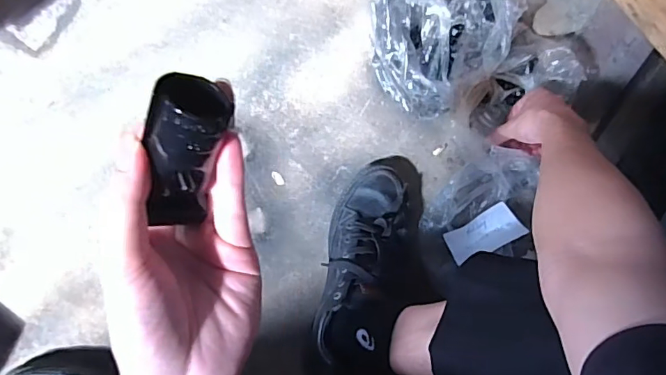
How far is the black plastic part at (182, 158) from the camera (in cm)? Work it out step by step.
Opposite edges: (200, 76), (163, 226)
True span ≈ 7.2 cm
Span in pixels = √((200 - 163)² + (226 - 76)²) = 154 px
Focal length ≈ 510 px
Distance = focal length × true span / span in pixels = 510 × 7.2 / 154 = 23.8 cm
